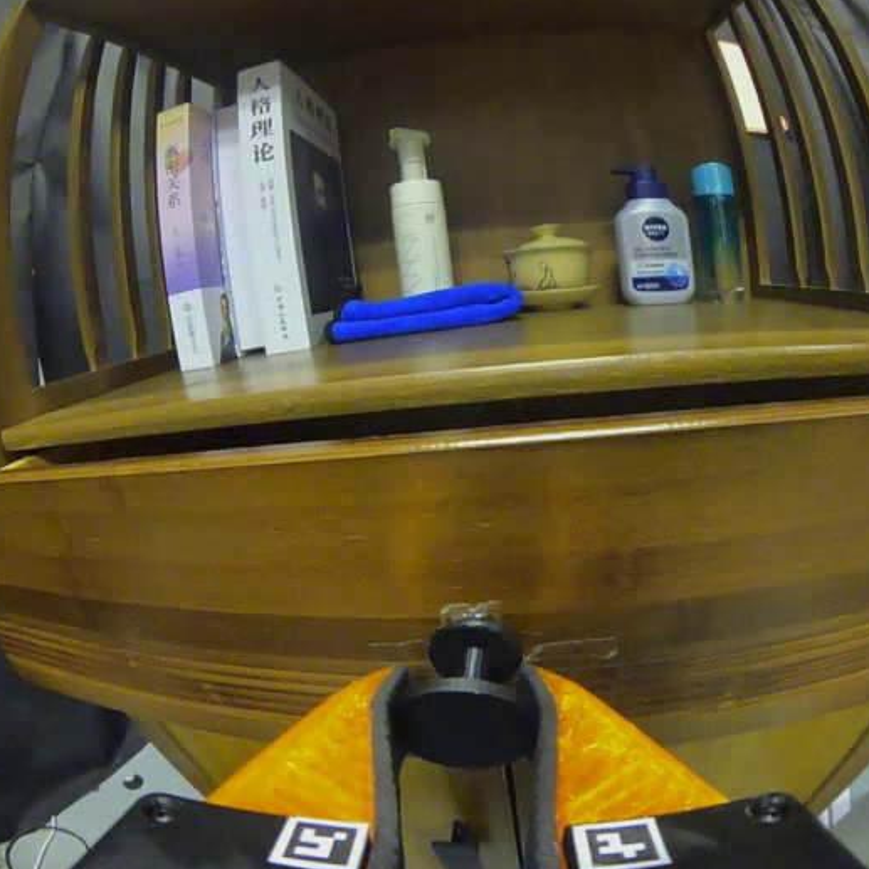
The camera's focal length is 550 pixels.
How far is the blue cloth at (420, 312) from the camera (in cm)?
37.7
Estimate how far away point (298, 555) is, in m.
0.156
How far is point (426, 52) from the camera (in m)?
0.407
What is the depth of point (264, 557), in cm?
15.7
